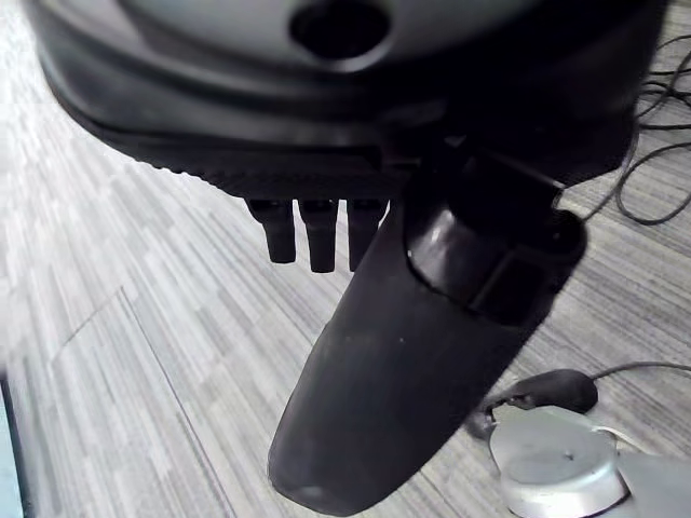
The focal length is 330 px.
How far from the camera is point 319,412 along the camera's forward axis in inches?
3.30

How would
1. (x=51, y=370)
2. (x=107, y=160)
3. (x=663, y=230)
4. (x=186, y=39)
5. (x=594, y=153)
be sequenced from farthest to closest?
(x=107, y=160)
(x=51, y=370)
(x=663, y=230)
(x=594, y=153)
(x=186, y=39)

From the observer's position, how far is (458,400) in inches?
2.72

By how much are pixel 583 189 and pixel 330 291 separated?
564 millimetres

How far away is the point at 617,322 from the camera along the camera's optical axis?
1.766 ft

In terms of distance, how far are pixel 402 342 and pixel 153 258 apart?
1.232 m

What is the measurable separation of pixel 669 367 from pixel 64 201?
207.3 centimetres

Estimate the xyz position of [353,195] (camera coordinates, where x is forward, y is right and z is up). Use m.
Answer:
(0.079, -0.002, 0.019)

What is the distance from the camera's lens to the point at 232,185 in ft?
0.240

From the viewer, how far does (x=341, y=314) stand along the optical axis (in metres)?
0.084

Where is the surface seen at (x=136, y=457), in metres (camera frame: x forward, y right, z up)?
(0.824, -0.570, -0.468)

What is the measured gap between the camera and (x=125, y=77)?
48mm

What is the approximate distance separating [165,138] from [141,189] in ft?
4.833

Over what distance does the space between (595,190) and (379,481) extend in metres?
0.723

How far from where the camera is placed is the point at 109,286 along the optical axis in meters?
1.105

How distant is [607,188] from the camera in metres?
0.617

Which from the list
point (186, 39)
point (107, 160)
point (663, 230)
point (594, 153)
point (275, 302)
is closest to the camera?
point (186, 39)

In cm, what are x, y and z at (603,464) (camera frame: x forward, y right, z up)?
(26.1, 19.3, -15.4)

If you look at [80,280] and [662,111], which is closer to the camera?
[662,111]

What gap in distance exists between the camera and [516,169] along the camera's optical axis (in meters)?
0.054

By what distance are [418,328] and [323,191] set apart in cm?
4.0

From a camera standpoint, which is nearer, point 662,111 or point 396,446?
point 396,446

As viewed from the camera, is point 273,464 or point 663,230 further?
point 663,230
